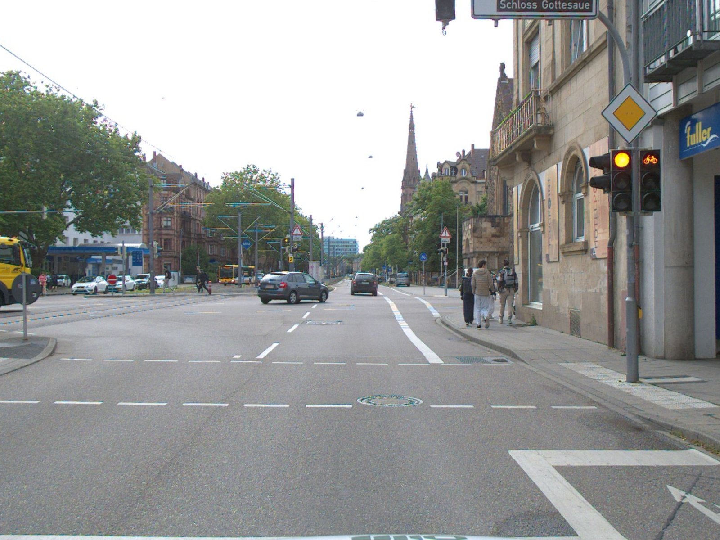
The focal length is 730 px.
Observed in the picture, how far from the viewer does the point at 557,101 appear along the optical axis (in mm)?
17248

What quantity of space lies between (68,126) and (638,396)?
67046 millimetres

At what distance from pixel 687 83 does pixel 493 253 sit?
61786 millimetres

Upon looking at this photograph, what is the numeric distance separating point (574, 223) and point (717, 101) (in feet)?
16.7

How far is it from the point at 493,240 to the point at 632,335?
59.9 m

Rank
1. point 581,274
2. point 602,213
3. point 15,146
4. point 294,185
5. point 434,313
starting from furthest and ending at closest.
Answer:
point 15,146 > point 294,185 > point 434,313 > point 581,274 > point 602,213

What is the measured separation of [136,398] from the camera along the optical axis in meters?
8.34

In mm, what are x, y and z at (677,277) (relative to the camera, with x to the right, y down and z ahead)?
(5297, 118, 12057)

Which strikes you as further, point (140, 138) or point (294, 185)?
point (140, 138)

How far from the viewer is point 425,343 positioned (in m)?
16.3

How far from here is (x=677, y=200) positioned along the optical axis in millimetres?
12061

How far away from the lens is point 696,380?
32.3 feet

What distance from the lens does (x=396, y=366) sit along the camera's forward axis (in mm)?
11846

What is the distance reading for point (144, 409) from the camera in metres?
7.85

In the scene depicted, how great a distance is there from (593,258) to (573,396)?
6.60 meters

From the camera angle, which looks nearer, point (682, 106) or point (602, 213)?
point (682, 106)

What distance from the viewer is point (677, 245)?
39.6 ft

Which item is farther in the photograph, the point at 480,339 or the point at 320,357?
the point at 480,339

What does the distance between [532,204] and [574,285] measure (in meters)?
5.25

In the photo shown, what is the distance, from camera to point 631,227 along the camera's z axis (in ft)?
42.0

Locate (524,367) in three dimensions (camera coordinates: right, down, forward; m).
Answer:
(2.66, 1.51, 11.73)

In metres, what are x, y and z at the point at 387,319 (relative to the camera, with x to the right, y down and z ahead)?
(0.90, 1.57, 23.98)

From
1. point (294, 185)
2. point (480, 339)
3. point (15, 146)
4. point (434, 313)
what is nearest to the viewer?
point (480, 339)
